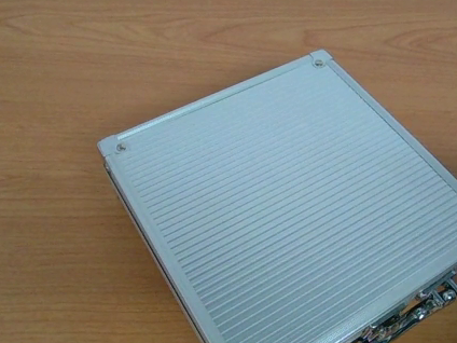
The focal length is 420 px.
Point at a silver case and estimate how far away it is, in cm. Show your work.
Position in the image: (294, 217)
Edges: (168, 283), (417, 141)
Span in pixels = √((417 − 168)² + (283 − 141)²) = 287 px
True span ≈ 20.3 cm
Depth = focal length × true span ÷ span in pixels = 420 × 20.3 ÷ 287 = 29.7 cm
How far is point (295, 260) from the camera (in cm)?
26.2
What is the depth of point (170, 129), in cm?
30.2
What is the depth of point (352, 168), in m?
0.29
